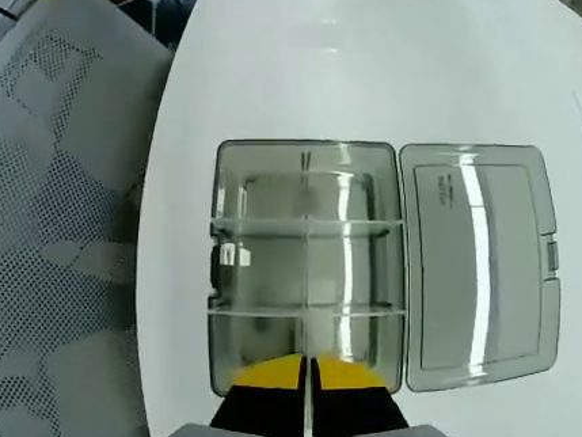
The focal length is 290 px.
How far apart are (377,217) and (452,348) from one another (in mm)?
108

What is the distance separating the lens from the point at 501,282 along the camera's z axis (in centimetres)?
14.9

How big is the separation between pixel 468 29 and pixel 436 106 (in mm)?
186

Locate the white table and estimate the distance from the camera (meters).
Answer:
(385, 21), 0.266 meters

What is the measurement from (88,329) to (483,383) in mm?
317

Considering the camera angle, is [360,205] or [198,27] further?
[198,27]

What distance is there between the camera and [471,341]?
0.146 metres

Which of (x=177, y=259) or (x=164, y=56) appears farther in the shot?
(x=164, y=56)

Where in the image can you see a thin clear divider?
(308, 285)

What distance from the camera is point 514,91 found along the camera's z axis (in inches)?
9.76

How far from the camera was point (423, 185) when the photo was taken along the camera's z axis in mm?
176

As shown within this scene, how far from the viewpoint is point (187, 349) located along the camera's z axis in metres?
0.193

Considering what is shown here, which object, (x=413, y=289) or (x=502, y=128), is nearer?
(x=413, y=289)

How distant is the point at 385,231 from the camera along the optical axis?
0.624 feet

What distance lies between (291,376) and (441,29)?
0.395 m

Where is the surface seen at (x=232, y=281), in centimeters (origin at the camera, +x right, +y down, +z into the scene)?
(-4.2, 4.5, 19.9)

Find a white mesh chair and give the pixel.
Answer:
(33, 265)

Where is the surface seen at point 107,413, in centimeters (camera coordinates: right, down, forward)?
(-16.6, 17.0, 17.0)

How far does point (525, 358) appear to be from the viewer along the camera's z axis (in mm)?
127

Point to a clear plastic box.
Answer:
[304,148]

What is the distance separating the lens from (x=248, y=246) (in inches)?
8.21
